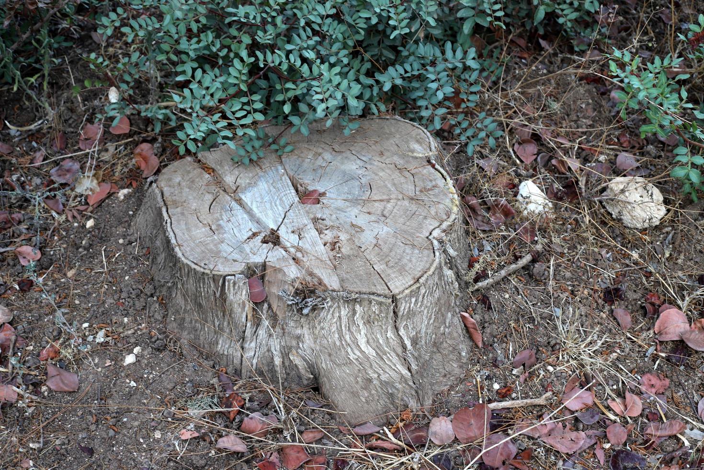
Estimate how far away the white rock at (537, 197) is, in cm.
282.4
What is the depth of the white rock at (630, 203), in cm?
285.9
